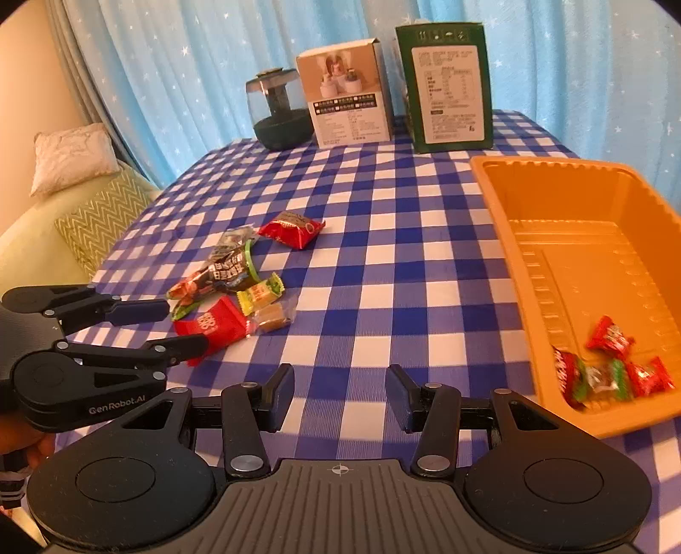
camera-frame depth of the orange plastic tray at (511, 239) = 18.9 cm
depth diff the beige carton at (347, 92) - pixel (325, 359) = 21.8 cm
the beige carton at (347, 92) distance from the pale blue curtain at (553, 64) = 52.9 cm
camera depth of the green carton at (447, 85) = 35.6 cm
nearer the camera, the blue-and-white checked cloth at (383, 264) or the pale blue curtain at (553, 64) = the blue-and-white checked cloth
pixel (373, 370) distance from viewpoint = 22.1 cm
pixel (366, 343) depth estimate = 23.8 cm
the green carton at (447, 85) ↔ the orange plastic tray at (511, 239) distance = 30.6 cm
